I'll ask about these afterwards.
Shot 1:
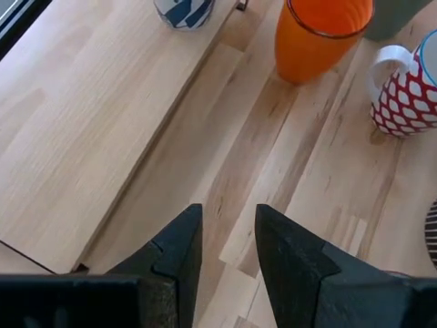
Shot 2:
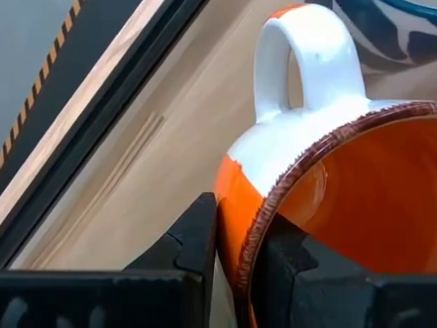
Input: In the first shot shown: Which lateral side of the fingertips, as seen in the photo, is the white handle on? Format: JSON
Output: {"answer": "right"}
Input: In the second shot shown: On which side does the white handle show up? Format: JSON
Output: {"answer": "right"}
